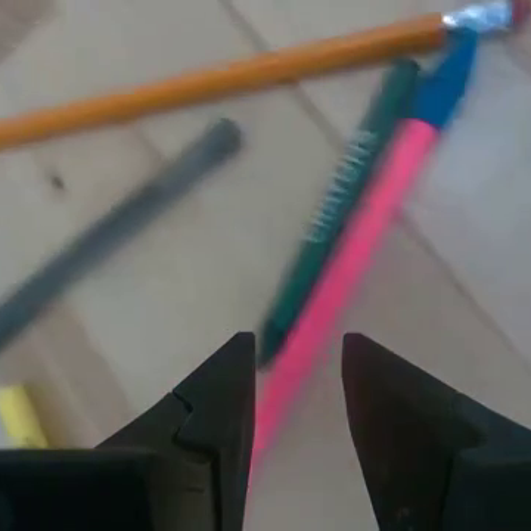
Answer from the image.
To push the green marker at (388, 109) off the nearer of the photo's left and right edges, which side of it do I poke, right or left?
left
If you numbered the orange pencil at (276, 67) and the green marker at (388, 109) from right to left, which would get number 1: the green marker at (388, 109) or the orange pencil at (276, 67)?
the green marker
